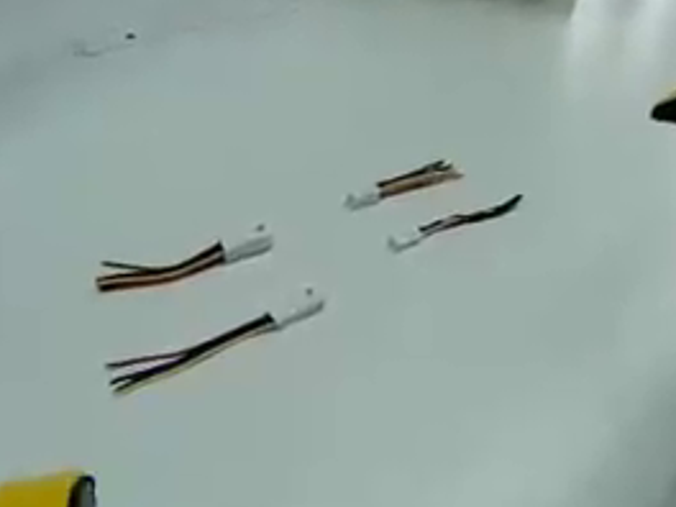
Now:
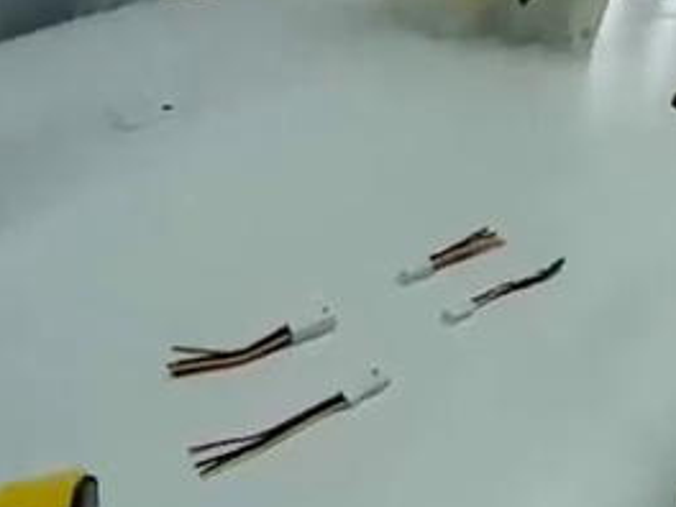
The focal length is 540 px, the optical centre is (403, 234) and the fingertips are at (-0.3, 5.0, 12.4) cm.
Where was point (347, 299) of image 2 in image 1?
[288, 219]
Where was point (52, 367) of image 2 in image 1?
out of view
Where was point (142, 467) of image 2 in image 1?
[62, 384]
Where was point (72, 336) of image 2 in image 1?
[10, 254]
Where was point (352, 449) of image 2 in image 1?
[277, 372]
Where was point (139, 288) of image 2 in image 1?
[79, 206]
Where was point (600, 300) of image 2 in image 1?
[560, 244]
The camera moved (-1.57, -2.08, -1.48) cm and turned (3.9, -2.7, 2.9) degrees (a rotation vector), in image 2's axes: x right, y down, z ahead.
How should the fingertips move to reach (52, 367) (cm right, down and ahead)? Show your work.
Match in image 1: out of view, so can't triangulate
Depth by eye ≈ 24.0 cm
Right of the camera ≈ -18.9 cm
Down from the camera ≈ 7.2 cm
From the fingertips = (right, down, depth) − fingertips = (-18.9, 7.2, 24.0) − (-0.3, 5.0, 12.4) = (-18.6, 2.2, 11.6) cm
Would the fingertips close on that exact spot? no
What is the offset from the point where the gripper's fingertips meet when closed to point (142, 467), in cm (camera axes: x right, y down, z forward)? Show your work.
Match in image 1: (62, 384)
Lens distortion: too large to triangulate
Depth by eye ≈ 20.4 cm
Right of the camera ≈ -11.6 cm
Down from the camera ≈ 10.3 cm
From the fingertips = (right, down, depth) − fingertips = (-11.6, 10.3, 20.4) − (-0.3, 5.0, 12.4) = (-11.3, 5.3, 8.0) cm
Would the fingertips close on that exact spot? no
